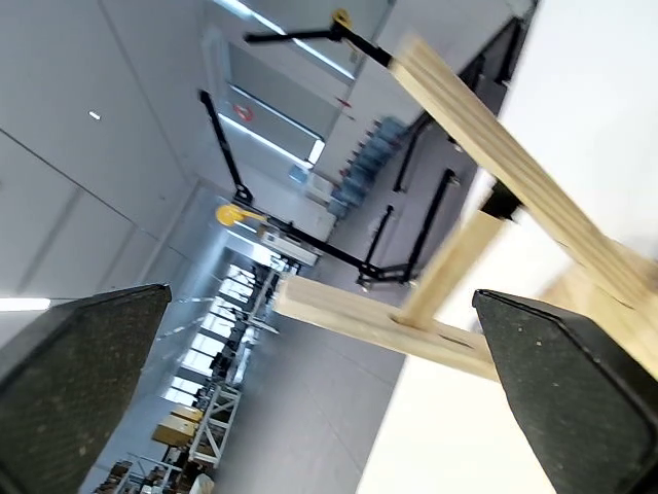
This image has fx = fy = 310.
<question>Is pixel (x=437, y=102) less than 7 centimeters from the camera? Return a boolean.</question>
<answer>False</answer>
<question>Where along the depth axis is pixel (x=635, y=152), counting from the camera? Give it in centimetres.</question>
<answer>28.0 centimeters.</answer>
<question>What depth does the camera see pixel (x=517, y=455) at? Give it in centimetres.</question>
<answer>25.7 centimeters.</answer>
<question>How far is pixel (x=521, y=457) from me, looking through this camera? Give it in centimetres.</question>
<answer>25.3 centimeters.</answer>
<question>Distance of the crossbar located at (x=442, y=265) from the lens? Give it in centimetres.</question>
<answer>21.8 centimeters.</answer>
